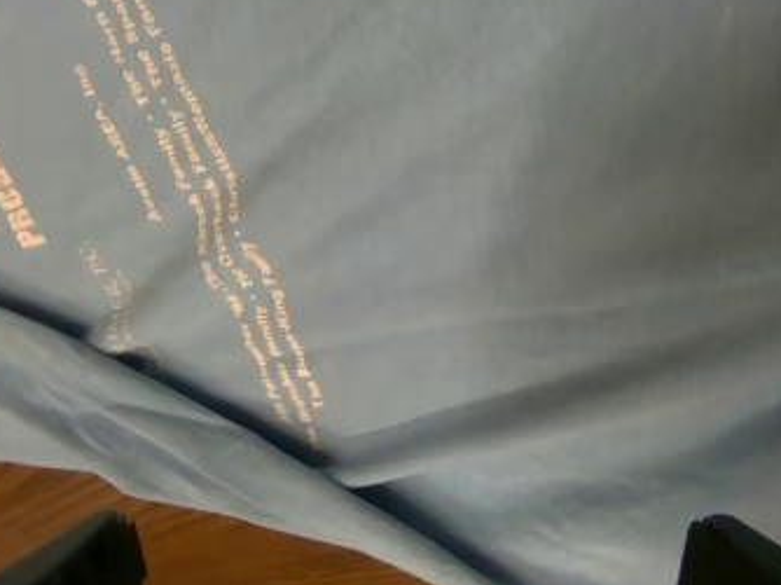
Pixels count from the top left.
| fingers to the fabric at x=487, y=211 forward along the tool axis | 13.6 centimeters. |
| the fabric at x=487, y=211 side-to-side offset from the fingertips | 2.2 centimeters right. |
